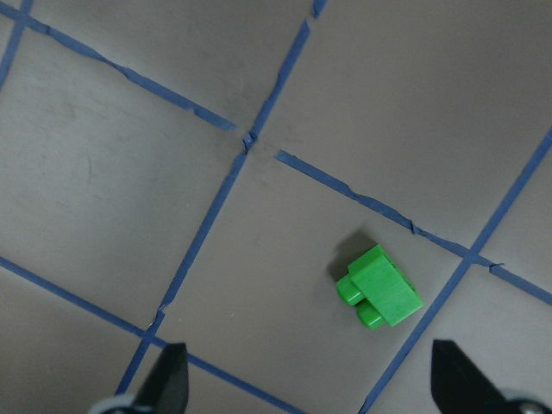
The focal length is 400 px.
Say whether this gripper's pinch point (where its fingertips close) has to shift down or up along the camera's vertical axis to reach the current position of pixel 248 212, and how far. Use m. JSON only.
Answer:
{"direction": "up", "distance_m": 0.052}

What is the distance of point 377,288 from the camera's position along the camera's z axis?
0.362m

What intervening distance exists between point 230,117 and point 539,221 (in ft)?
0.986

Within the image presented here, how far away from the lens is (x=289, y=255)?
39.6cm

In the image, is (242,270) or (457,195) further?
(242,270)

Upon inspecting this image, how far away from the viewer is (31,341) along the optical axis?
443 millimetres

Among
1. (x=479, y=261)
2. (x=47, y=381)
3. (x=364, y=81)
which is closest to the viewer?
(x=364, y=81)

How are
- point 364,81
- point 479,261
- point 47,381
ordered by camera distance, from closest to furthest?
point 364,81 → point 479,261 → point 47,381

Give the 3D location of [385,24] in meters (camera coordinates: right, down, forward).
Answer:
(0.092, -0.156, 0.342)

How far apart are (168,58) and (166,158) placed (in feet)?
0.298

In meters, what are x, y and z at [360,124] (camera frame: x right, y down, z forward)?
(0.075, -0.075, 0.363)

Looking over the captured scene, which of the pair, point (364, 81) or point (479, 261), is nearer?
point (364, 81)

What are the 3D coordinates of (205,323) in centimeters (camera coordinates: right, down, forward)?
(-7.5, 12.1, 42.0)

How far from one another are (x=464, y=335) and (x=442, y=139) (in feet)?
0.645

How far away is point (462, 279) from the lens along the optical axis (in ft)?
1.269

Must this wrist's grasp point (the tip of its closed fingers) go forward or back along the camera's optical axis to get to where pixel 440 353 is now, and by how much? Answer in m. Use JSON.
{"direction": "back", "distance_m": 0.023}

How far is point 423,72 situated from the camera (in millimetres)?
349

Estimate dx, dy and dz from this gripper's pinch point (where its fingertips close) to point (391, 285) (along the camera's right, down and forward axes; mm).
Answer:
(90, 13, 200)

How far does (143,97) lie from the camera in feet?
1.222

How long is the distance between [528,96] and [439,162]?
0.092 metres

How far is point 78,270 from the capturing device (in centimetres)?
41.8

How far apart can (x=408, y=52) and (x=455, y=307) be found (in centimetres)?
24.5

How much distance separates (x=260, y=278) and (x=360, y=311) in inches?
4.03

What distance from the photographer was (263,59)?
357 mm

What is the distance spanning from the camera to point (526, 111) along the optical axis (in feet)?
1.144

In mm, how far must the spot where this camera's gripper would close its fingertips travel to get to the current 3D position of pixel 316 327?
260

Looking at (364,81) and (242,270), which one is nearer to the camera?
(364,81)
